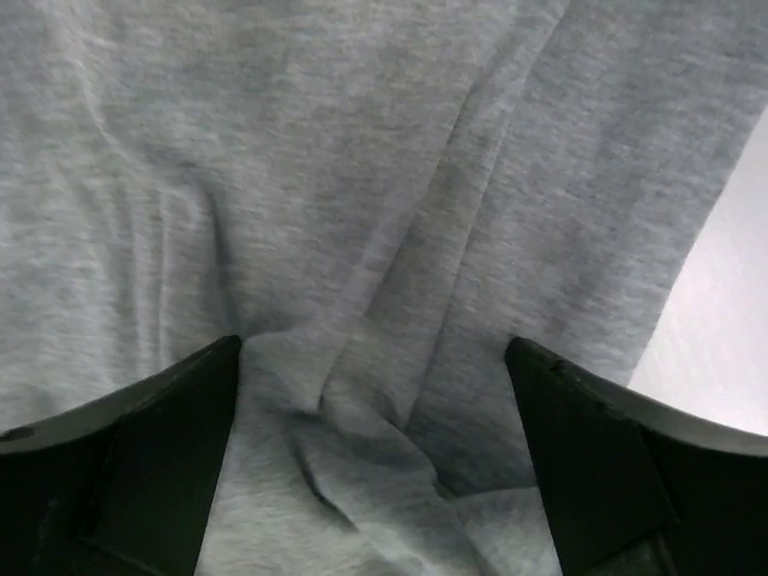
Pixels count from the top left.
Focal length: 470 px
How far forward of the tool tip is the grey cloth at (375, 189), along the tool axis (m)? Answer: 0.034
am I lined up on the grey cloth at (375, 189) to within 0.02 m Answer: No
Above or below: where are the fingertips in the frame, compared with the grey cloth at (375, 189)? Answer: Below
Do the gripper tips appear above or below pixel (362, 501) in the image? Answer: Above
